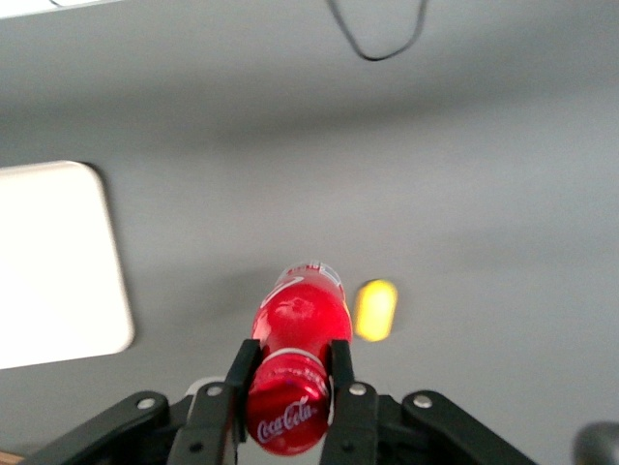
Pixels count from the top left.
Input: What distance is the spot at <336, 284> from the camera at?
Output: approximately 21.1 centimeters
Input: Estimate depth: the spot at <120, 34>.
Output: approximately 45.3 centimeters
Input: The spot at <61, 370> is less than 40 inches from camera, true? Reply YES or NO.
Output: YES
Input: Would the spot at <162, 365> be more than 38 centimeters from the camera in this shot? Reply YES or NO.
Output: YES
